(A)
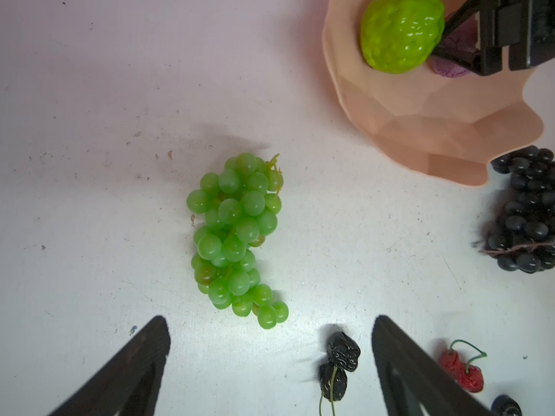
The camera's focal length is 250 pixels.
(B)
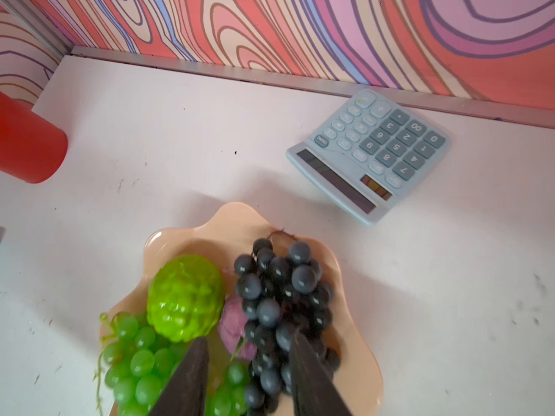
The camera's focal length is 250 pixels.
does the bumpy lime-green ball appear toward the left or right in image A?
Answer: right
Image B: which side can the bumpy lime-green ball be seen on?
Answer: left
